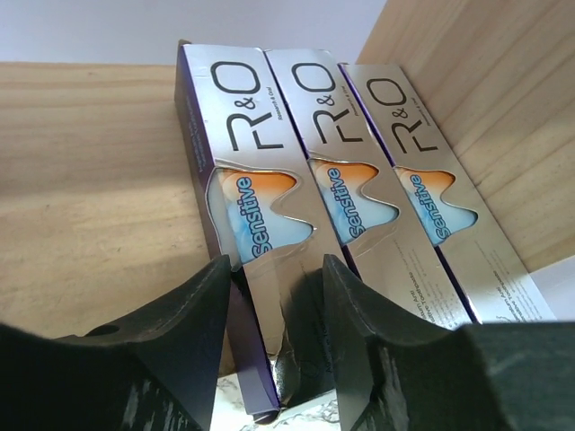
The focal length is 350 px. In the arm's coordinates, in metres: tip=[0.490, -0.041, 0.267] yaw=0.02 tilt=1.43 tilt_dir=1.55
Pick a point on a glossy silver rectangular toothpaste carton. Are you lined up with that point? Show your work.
Glossy silver rectangular toothpaste carton: pixel (382, 235)
Where the gripper would land if lowered straight down: (275, 264)
Error right in the image ≈ 0.051 m
Error up in the image ≈ 0.019 m
Image right, in the arm's axes = (cos(yaw), sin(yaw)) = (cos(0.02), sin(0.02)) = (1.000, 0.020)
Image up, in the arm's axes = (-sin(yaw), cos(yaw)) = (-0.020, 1.000)
Move = error right × image right + error up × image up = 0.051 × (1.000, 0.020) + 0.019 × (-0.020, 1.000) = (0.051, 0.020) m
New position = tip + move = (0.490, -0.041) + (0.051, 0.020) = (0.541, -0.021) m
Distance to move = √(0.051² + 0.020²) = 0.055 m
Lined up (within 0.02 m)? 0.055 ≥ 0.02, so no
